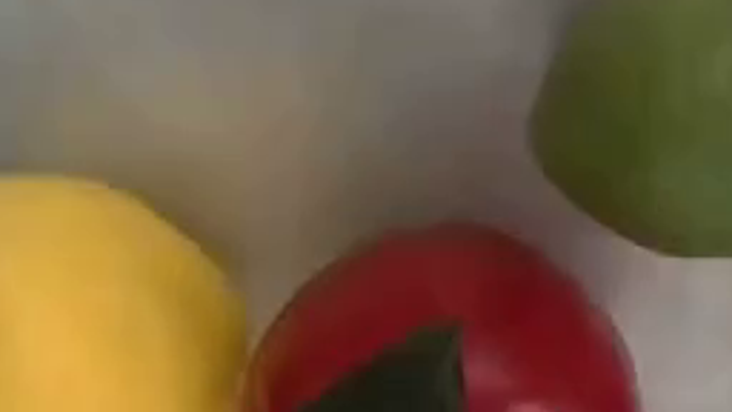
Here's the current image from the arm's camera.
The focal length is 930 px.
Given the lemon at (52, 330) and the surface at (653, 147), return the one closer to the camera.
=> The surface at (653, 147).
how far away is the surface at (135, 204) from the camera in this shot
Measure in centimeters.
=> Looks like 18.8 cm.
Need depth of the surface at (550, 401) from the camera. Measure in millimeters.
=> It's roughly 140 mm from the lens.
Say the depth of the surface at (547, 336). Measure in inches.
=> About 5.7 in from the camera.
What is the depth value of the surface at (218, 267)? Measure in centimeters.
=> Close to 18.8 cm.
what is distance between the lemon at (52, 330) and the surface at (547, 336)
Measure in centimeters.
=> roughly 8.2 cm
